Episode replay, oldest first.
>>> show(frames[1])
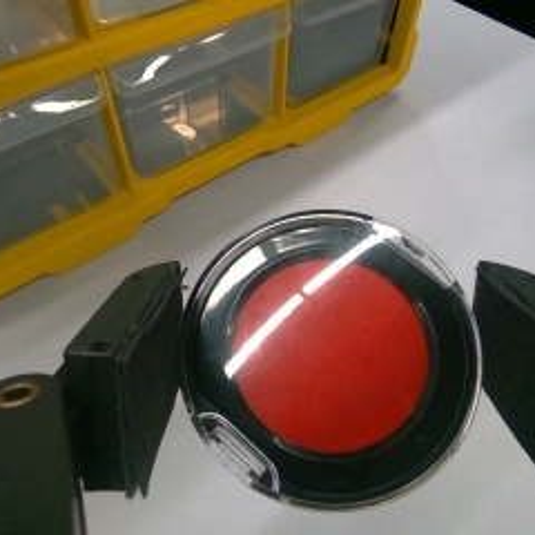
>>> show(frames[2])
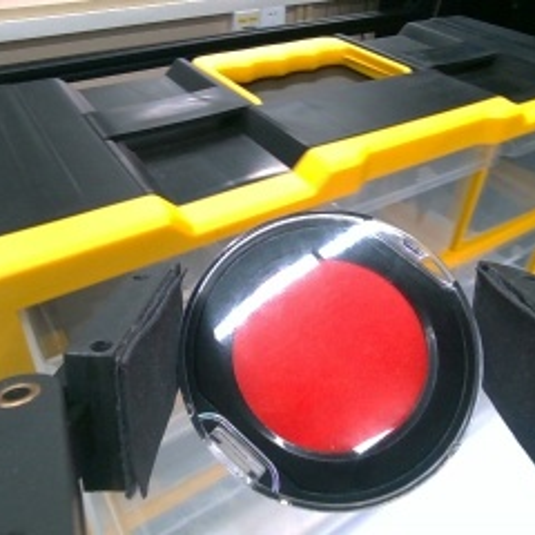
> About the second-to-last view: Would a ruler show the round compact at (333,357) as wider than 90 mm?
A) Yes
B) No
B
